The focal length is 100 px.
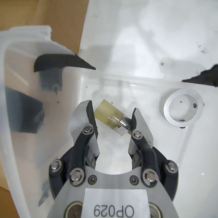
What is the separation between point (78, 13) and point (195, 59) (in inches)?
6.22

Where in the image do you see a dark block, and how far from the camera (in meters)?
[24,111], 0.078 meters

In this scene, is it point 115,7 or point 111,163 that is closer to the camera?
point 115,7

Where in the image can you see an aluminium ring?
(181, 108)

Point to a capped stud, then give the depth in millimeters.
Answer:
(111, 119), 116 millimeters

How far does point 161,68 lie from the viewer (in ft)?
0.42

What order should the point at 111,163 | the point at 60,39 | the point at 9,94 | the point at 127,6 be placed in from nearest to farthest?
1. the point at 9,94
2. the point at 60,39
3. the point at 127,6
4. the point at 111,163

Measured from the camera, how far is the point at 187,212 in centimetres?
16.7

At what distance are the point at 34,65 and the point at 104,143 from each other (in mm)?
134

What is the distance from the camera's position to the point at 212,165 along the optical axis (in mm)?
140

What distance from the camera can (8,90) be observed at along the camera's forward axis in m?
0.07

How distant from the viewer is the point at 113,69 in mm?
138

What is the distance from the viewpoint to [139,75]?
0.441 ft

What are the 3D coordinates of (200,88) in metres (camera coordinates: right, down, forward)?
(0.124, -0.028, 0.124)

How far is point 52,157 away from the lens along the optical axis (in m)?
0.12

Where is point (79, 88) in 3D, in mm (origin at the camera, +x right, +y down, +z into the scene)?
(-44, -31, 148)

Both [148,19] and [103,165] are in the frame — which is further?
[103,165]

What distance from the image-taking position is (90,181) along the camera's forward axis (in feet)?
0.19

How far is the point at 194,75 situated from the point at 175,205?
0.778 feet

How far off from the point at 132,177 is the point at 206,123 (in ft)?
0.48
